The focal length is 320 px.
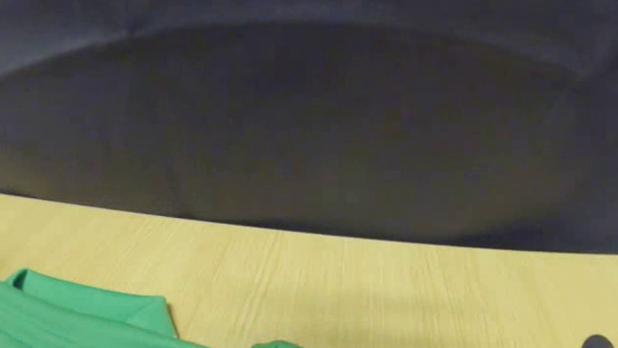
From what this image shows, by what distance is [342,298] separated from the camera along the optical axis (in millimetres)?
190

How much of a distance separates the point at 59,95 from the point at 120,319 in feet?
0.73

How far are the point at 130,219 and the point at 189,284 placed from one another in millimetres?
113

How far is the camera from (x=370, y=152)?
0.22m

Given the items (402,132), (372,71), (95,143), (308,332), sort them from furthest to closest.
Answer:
(95,143) > (402,132) > (372,71) > (308,332)

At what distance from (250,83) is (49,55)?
18.8 centimetres

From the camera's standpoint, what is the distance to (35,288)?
15.5 centimetres

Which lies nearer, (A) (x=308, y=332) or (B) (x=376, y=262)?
(A) (x=308, y=332)

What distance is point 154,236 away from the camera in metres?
0.23

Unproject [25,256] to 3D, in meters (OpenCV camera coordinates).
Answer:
(-0.252, 0.074, 0.189)

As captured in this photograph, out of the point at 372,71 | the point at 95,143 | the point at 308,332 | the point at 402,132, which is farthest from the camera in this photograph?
the point at 95,143

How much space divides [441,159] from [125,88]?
24.1 centimetres

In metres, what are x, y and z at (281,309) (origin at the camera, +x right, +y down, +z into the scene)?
(-0.015, 0.094, 0.179)

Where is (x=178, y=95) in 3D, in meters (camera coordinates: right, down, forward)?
(-0.090, -0.067, 0.208)

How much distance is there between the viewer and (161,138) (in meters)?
0.23

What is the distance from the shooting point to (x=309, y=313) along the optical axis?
0.580 feet

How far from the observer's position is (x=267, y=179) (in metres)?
0.24

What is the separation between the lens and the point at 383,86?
0.20m

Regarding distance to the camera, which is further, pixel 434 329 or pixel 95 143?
pixel 95 143

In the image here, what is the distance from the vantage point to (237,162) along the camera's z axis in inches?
9.25

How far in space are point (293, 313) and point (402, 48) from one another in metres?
0.20

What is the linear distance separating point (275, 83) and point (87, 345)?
221mm

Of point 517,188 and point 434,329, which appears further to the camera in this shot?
point 517,188
